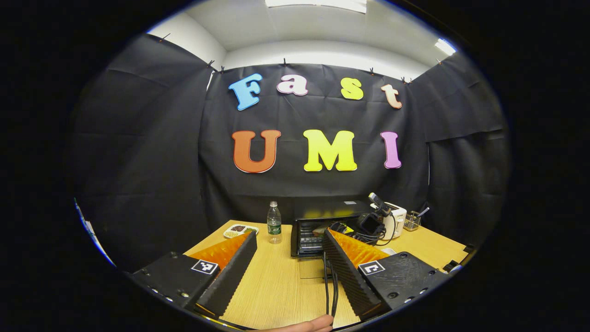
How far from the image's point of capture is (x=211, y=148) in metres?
0.875

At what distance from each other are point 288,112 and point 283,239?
0.864 m

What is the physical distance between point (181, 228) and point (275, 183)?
2.358 feet

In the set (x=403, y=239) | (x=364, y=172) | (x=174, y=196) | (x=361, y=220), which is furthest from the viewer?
(x=364, y=172)

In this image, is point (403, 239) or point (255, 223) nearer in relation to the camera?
point (403, 239)

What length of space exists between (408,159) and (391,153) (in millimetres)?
208

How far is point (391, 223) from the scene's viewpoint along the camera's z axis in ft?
1.657

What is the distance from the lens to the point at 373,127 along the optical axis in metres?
0.936

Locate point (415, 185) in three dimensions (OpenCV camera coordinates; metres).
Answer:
(1.003, 0.164, 0.901)

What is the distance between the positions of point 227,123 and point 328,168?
2.507ft

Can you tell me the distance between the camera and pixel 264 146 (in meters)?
0.914

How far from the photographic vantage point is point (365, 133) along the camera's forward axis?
942 millimetres

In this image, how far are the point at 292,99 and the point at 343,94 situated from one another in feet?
1.289

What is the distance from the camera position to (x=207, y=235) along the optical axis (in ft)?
2.666

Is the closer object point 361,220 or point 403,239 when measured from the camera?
point 361,220

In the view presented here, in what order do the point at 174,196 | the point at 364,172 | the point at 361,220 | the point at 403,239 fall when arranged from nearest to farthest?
the point at 361,220 → the point at 403,239 → the point at 174,196 → the point at 364,172

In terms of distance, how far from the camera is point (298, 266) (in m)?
0.405

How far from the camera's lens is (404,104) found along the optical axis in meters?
0.909

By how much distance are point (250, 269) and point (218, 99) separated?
1193 millimetres

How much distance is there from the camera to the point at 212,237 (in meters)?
0.544

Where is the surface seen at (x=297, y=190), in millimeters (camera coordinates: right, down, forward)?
(24, 155, 897)

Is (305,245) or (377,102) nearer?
(305,245)

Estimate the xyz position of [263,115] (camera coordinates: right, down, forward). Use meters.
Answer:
(-0.202, -0.404, 0.925)
